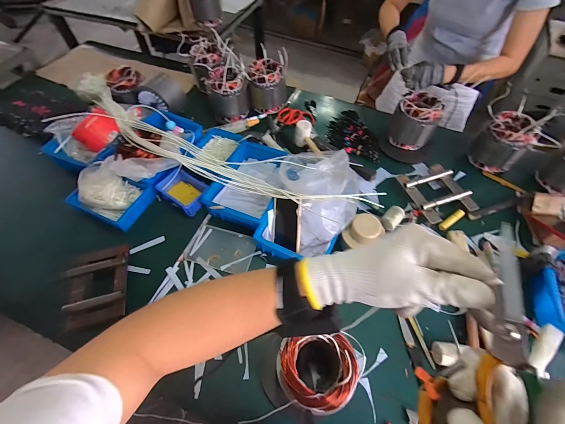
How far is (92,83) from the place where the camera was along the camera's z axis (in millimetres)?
1193

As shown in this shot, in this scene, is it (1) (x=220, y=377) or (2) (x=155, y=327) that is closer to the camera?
(2) (x=155, y=327)

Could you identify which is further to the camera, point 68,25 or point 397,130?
point 68,25

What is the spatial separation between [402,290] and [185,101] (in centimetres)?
115.6

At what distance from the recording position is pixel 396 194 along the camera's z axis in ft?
3.015

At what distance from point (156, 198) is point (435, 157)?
98.4 cm

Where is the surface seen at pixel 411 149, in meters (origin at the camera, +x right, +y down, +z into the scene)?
(0.487, -0.235, 1.026)

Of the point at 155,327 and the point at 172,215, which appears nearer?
the point at 155,327

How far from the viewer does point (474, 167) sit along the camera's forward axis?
0.979 meters

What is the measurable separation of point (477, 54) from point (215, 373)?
1340 mm

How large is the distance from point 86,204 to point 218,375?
2.033ft

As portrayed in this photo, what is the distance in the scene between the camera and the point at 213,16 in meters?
1.424

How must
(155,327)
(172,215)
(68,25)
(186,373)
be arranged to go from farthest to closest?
(68,25), (172,215), (186,373), (155,327)

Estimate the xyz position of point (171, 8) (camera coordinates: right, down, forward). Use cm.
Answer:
(-55.0, -100.6, 134.2)

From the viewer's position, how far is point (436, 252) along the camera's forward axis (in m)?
0.215

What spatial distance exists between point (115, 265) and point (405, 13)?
1.986 meters

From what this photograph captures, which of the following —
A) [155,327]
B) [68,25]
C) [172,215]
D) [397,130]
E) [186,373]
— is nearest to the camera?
[155,327]

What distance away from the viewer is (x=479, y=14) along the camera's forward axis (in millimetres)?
854

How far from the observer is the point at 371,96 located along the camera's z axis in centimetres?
159.5

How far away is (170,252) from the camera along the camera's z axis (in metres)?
0.775

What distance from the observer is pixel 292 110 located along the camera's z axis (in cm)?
113.7

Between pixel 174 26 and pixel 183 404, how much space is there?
167.2cm

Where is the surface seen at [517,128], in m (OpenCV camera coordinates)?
(0.771, -0.274, 0.889)
